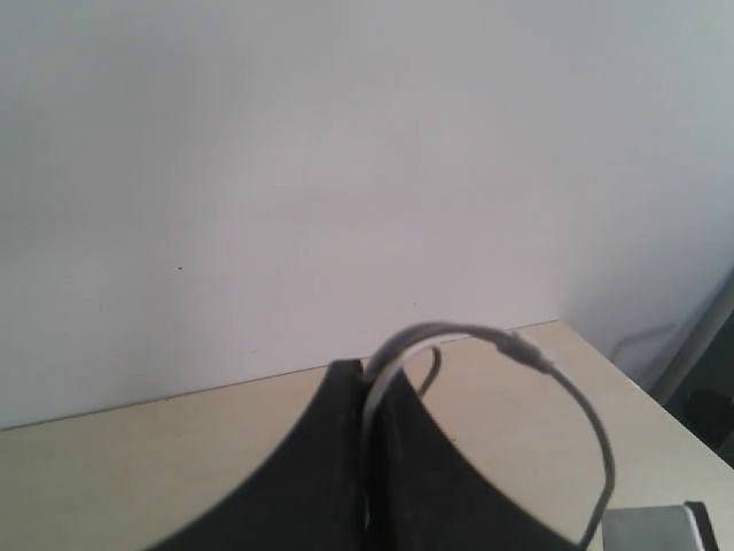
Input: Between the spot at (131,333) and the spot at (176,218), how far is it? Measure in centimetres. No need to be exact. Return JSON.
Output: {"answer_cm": 13}
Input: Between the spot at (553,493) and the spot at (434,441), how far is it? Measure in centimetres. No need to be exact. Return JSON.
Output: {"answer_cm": 62}
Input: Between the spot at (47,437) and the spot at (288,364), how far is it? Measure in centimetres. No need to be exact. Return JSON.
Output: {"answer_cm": 25}
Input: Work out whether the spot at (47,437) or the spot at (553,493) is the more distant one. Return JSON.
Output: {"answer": "spot at (553,493)"}
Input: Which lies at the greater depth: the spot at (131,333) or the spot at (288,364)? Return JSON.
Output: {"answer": "spot at (288,364)"}
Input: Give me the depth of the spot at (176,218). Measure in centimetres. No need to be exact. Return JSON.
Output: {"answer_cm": 48}
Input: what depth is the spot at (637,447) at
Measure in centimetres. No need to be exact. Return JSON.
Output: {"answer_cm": 72}
